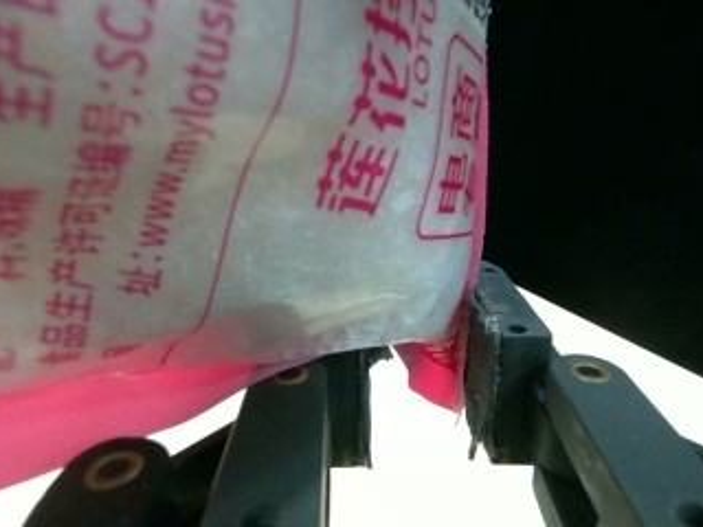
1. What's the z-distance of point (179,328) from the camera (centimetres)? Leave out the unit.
6.0
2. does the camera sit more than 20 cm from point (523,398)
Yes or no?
No
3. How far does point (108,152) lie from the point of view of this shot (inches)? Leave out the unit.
1.9
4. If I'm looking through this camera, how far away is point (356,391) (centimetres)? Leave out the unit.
7.9
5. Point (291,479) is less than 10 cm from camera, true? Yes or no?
Yes
